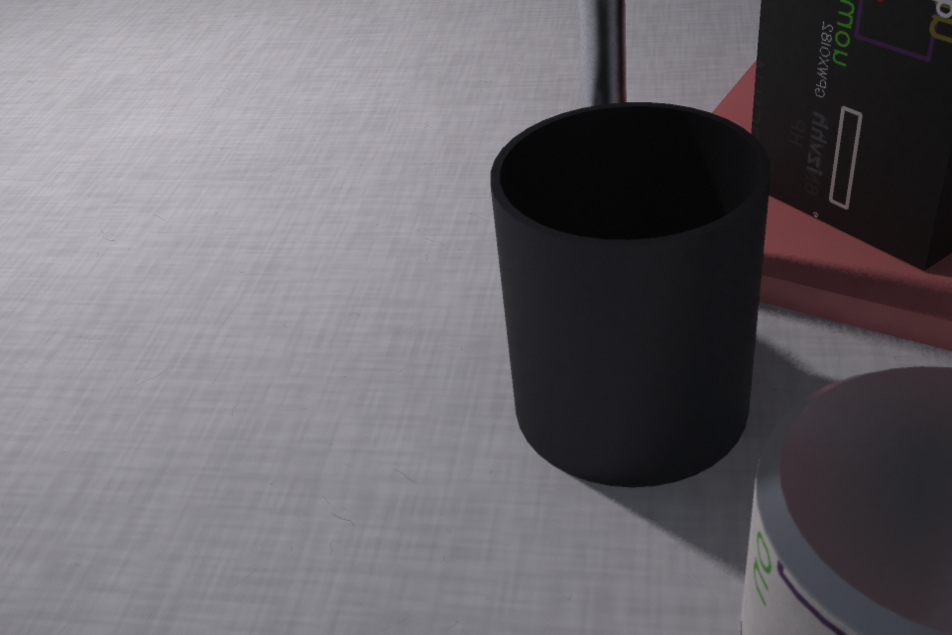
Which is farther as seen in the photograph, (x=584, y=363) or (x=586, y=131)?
(x=586, y=131)

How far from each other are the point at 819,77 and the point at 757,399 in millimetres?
128

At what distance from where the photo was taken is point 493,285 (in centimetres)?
42.8

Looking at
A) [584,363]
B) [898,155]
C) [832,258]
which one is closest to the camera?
[584,363]

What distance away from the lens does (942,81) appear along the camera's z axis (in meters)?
0.341

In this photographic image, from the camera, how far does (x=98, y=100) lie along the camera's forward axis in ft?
2.033

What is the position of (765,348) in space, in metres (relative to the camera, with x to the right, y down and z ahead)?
(0.110, 0.012, 0.379)

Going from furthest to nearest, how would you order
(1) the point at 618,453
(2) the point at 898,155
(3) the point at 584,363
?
(2) the point at 898,155 → (1) the point at 618,453 → (3) the point at 584,363

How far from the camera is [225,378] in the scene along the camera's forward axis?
398mm

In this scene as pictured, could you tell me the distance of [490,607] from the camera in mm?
302

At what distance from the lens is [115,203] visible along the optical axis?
51.7 centimetres

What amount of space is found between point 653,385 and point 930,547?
5.30 inches

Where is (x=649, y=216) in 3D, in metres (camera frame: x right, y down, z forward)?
(0.062, -0.036, 0.359)

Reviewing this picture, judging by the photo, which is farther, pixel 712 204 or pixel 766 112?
pixel 766 112

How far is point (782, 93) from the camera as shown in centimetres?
40.2

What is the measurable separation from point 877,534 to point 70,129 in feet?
1.776

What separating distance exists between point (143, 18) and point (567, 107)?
357mm

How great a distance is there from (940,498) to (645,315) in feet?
0.383

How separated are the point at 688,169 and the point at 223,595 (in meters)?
0.208

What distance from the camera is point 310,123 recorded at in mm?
565

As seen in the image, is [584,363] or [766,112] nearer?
[584,363]

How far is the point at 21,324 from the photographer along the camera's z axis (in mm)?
442

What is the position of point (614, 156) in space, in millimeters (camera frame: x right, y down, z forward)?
(48, -56, 346)
